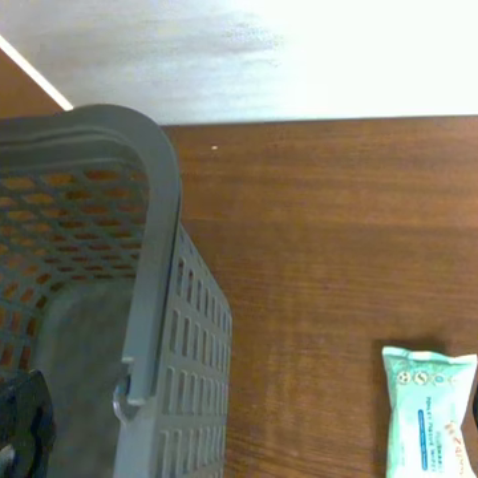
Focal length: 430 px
[request] With a tolerance of 3 cm, is the gripper pointed at the grey basket at (154, 239)?
1. No 2. Yes
[reply] 1
[request] how far sideways is the teal packet at (429, 412) from the tool tip
1. left 14.6 cm 2. right 14.6 cm
[reply] 2
[request] Along the gripper's pointing direction, how far is the fingertip plane from the grey basket at (154, 239)?
1. 6.6 cm 2. 12.5 cm
[reply] 2
[request] What's the approach distance from the fingertips to the teal packet at (429, 412)?
1. 20.6 cm 2. 44.2 cm
[reply] 1
